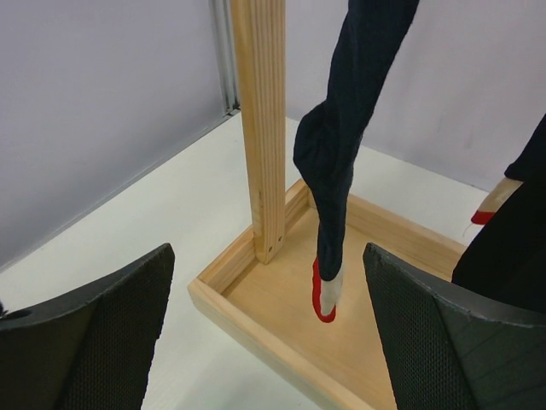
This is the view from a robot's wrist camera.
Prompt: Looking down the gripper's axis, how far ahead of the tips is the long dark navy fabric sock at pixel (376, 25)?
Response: Still 36mm.

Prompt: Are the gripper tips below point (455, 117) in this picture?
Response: Yes.

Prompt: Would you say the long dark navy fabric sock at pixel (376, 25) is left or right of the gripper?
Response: Looks like right.

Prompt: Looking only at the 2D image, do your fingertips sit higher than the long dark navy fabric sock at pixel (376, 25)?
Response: No.

